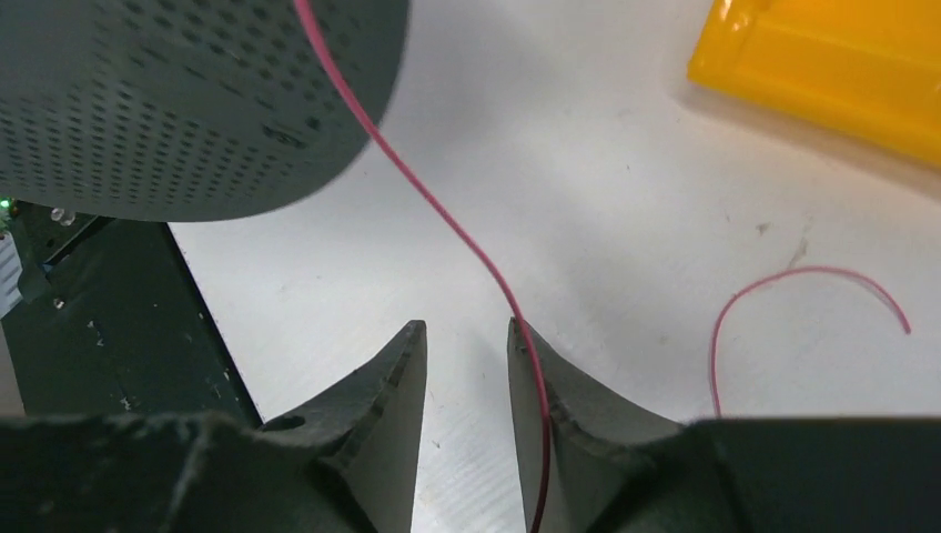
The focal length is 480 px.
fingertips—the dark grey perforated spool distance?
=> 9.3 centimeters
